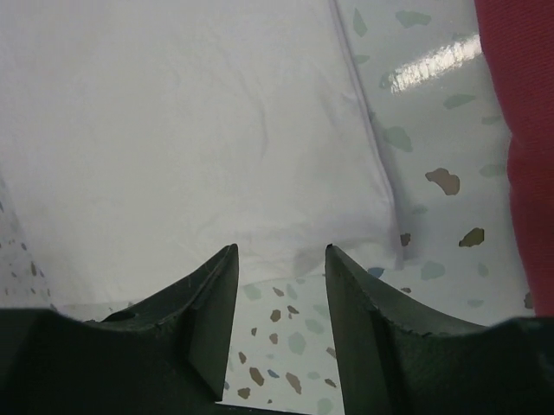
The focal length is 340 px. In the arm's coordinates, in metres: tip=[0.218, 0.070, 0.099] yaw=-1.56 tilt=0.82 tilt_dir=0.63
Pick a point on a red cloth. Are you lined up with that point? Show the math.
Red cloth: at (516, 28)
Going straight down, the gripper lands at: (353, 212)
Offset right in the image: about 0.076 m
Offset up in the image: about 0.094 m
Image right, in the arm's axes = (cos(yaw), sin(yaw)) = (cos(-1.56), sin(-1.56)) = (0.011, -1.000)
Image up, in the arm's axes = (-sin(yaw), cos(yaw)) = (1.000, 0.011)
Move = offset right * image right + offset up * image up = 0.076 * (0.011, -1.000) + 0.094 * (1.000, 0.011) = (0.095, -0.075) m
New position = tip + move = (0.218, 0.070) + (0.095, -0.075) = (0.313, -0.005) m
Length of the move = sqrt(0.095^2 + (-0.075)^2) = 0.121 m
Lined up (within 0.02 m)? 0.121 >= 0.02, so no
